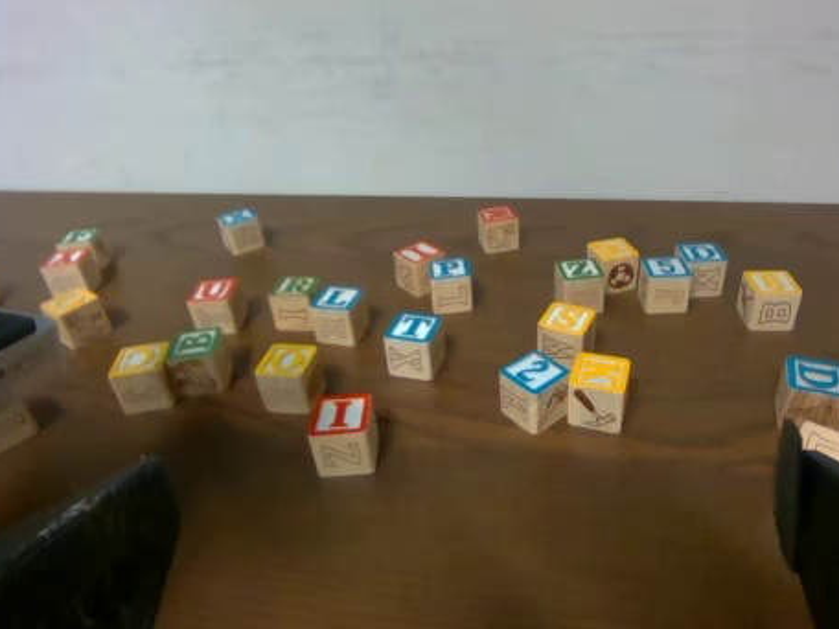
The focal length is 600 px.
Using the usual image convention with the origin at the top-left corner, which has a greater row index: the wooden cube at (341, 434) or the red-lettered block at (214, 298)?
the wooden cube
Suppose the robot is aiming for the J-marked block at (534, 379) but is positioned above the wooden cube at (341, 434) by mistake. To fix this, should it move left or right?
right
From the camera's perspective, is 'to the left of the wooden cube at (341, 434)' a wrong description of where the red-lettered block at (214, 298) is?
no
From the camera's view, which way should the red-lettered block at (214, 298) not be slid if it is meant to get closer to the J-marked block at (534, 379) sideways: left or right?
left
